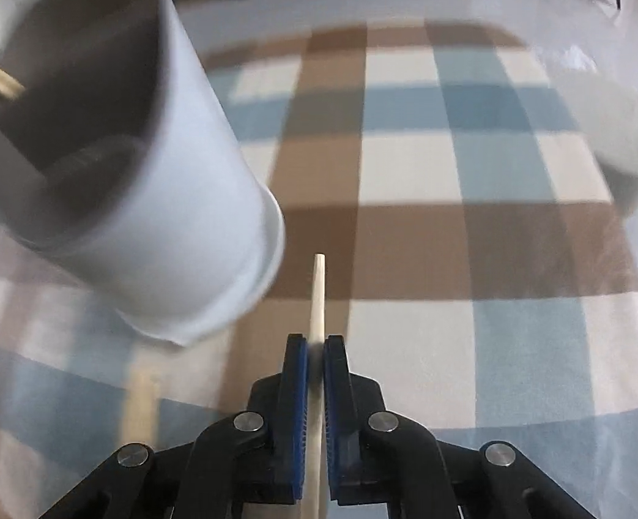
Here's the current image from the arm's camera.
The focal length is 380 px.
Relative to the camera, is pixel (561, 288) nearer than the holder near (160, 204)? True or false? False
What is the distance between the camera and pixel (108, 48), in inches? Approximately 4.6 inches
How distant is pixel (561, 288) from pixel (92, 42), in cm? Approximately 25.4 centimetres
